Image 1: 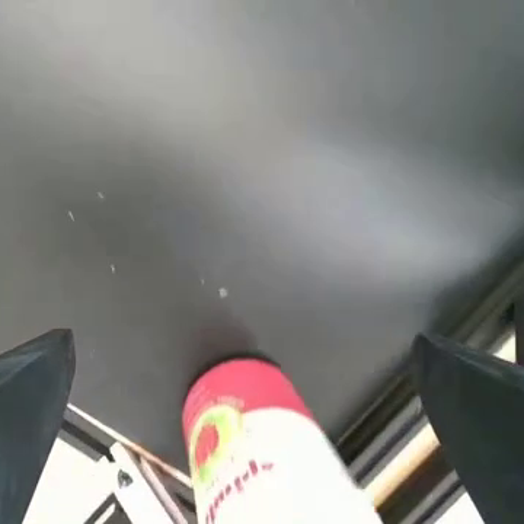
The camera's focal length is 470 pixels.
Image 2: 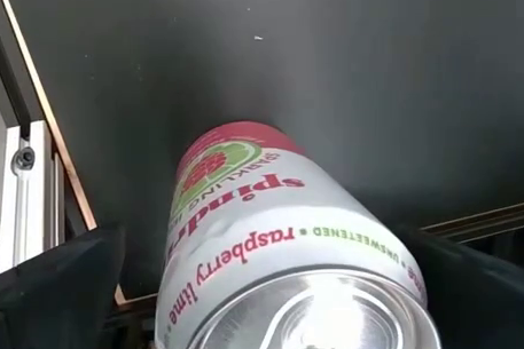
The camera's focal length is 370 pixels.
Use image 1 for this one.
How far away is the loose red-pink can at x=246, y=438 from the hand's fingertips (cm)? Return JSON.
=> {"answer_cm": 11}
